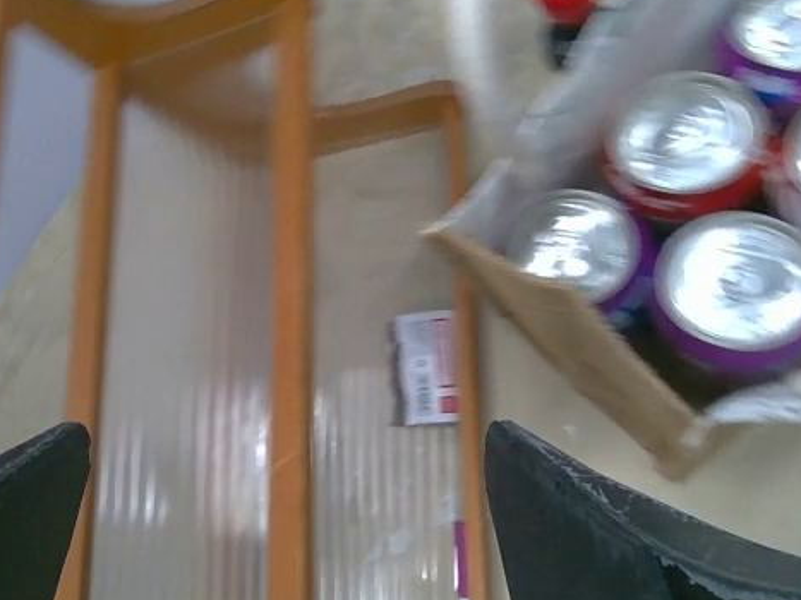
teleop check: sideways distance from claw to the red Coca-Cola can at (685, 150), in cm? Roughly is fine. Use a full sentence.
Centering the tool tip on the red Coca-Cola can at (685, 150) calls for a sideways translation of 16 centimeters to the right.

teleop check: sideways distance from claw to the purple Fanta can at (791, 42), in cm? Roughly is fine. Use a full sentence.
Centering the tool tip on the purple Fanta can at (791, 42) calls for a sideways translation of 20 centimeters to the right.

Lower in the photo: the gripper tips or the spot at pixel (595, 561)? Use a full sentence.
In the photo, the spot at pixel (595, 561) appears lower than the gripper tips.

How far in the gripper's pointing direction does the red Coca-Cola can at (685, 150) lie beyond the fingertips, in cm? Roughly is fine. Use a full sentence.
The gripper's remaining advance to be level with the red Coca-Cola can at (685, 150) is 15 centimeters.

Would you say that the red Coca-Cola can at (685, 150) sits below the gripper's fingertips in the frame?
No.

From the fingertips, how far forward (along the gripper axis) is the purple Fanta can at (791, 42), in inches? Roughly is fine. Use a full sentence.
Along where the gripper points, the separation between its tips and the purple Fanta can at (791, 42) is 7 inches.

